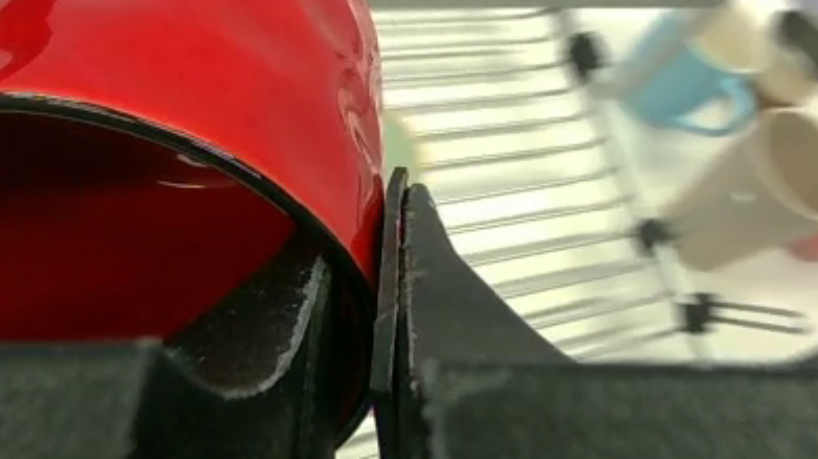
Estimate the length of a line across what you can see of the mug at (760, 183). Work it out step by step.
Real size: about 8.1 cm
Edges: (744, 136), (782, 245)
Size in the image = sqrt((782 - 744)^2 + (245 - 136)^2) = 115 px
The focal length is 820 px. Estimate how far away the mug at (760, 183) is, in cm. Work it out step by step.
Distance = focal length * real size / size in the image = 820 * 8.1 / 115 = 57.8 cm
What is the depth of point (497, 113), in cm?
64.4
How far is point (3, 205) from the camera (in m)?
0.143
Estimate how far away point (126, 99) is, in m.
0.095
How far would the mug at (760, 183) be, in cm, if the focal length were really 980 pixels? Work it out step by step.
Distance = focal length * real size / size in the image = 980 * 8.1 / 115 = 69.0 cm
